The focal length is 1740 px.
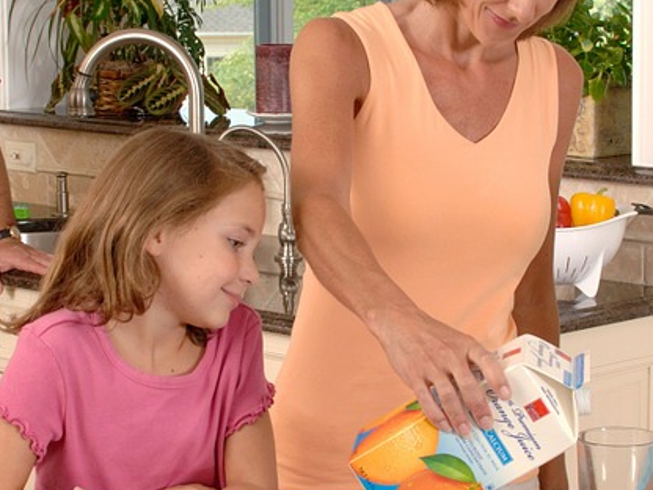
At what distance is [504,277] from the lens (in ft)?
6.51

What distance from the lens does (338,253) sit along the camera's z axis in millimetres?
1725

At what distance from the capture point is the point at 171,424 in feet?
5.85

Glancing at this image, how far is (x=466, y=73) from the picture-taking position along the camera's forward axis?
1.95 metres

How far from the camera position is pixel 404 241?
1926mm

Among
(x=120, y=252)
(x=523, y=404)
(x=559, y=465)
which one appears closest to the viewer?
(x=523, y=404)

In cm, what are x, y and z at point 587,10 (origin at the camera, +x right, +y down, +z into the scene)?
(51, -46, 336)

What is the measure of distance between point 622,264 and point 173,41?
3.38 feet

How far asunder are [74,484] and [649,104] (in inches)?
62.4

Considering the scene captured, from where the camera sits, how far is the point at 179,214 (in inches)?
67.5

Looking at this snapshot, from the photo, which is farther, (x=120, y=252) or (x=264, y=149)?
(x=264, y=149)

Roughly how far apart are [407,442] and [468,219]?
527 mm

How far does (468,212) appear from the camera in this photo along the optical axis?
1936 millimetres

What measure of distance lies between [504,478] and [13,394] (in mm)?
554

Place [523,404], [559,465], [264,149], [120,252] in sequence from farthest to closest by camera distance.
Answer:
1. [264,149]
2. [559,465]
3. [120,252]
4. [523,404]

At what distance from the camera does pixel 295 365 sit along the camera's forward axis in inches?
78.3

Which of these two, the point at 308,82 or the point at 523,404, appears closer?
the point at 523,404

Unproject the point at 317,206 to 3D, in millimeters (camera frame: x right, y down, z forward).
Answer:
(-9, -40, 1786)

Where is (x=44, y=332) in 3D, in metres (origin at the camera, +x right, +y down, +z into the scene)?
(-0.28, 0.09, 1.76)

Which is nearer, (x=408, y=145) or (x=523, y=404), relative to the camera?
(x=523, y=404)

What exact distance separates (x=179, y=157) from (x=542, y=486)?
604mm

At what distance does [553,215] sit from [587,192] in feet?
3.60

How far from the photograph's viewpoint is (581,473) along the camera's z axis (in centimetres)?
139
